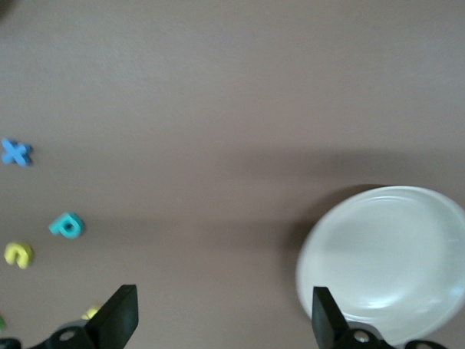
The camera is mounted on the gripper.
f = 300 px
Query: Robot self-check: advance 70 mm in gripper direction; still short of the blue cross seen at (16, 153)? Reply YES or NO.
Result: YES
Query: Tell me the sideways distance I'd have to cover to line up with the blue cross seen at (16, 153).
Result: Looks like 230 mm to the left.
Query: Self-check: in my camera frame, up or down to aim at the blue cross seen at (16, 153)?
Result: Direction: up.
